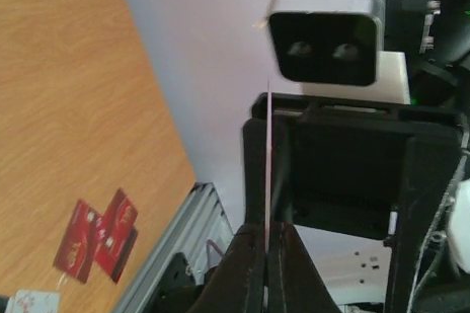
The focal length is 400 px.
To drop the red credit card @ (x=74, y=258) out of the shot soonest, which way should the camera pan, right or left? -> right
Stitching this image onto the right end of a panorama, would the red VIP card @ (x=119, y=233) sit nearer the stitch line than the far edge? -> yes
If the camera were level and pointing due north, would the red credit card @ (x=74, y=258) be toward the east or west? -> west
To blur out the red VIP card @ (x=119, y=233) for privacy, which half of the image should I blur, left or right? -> left
